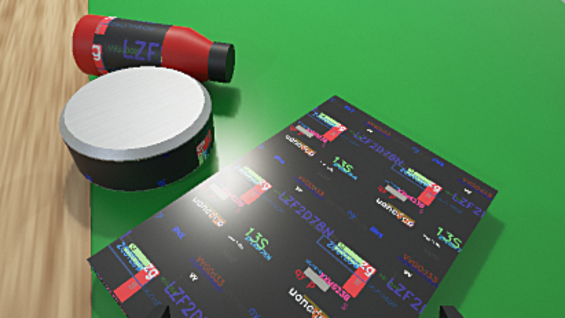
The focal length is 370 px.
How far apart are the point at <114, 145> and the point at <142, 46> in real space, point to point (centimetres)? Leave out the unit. 9.4
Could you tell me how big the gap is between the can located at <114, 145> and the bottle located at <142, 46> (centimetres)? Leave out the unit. 0.7
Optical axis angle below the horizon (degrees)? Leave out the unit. 47
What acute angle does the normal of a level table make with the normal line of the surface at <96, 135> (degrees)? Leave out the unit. 0
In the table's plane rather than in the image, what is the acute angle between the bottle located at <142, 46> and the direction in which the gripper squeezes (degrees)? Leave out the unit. 6
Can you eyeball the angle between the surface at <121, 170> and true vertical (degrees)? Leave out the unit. 0
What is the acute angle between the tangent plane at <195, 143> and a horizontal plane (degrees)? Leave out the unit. 89
